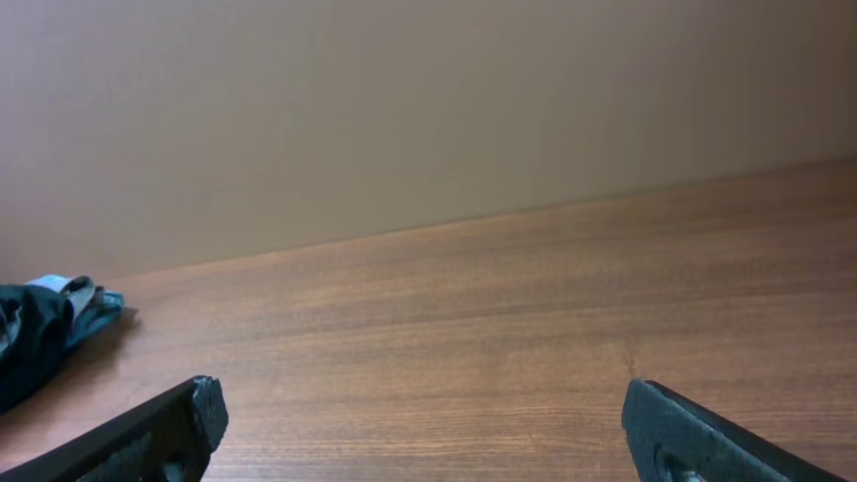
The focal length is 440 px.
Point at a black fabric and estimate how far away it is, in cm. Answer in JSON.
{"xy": [31, 356], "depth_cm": 47.2}
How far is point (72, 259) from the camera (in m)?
0.770
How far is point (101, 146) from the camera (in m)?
0.653
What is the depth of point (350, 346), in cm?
43.1
